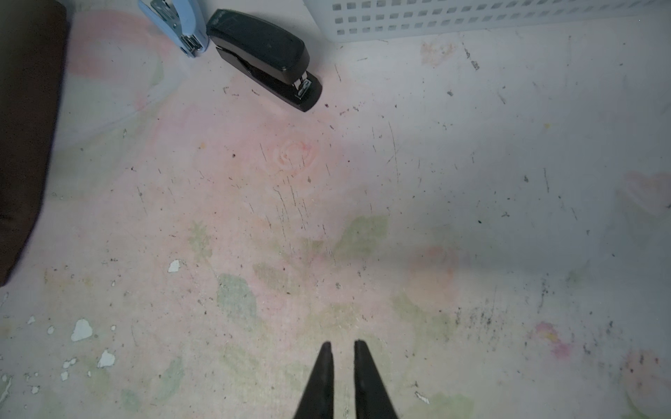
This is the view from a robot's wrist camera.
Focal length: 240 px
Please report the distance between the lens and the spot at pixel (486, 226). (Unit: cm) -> 18.7 cm
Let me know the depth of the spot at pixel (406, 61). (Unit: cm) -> 21.0 cm
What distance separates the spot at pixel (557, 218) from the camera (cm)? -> 18.3 cm
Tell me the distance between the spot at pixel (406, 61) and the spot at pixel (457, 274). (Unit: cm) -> 17.7 cm
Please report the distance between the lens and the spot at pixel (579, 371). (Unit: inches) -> 6.6 in
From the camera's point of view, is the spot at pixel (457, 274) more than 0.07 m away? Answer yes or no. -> yes
